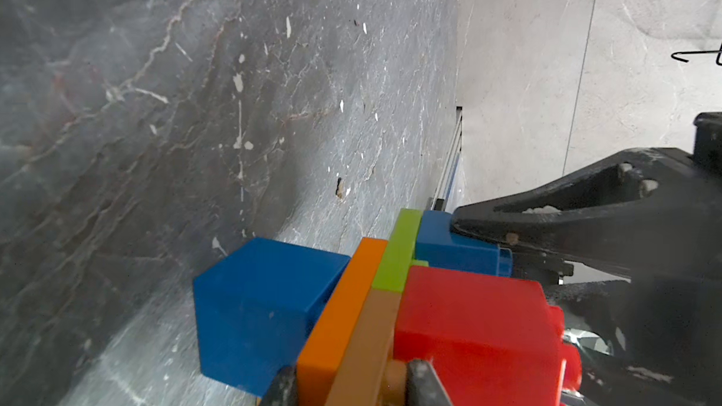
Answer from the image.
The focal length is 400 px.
Prompt: Pulling the red brick at <477, 366> toward the side edge of the photo it's farthest from: right or left?
Response: left

Prompt: To put the red brick at <477, 366> dead centre, is aiming the camera a bit more to the right the correct fix?
Response: yes

